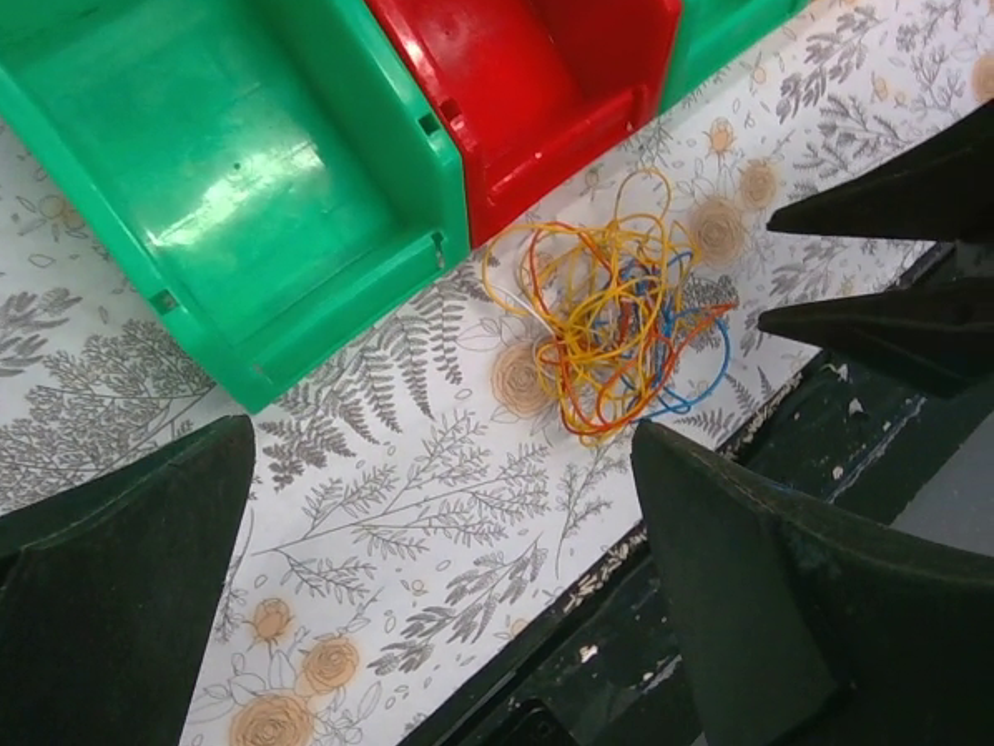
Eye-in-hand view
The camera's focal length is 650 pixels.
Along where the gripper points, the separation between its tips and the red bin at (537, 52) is 9.8 in.
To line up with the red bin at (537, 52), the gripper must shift right.
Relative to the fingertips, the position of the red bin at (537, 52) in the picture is higher.
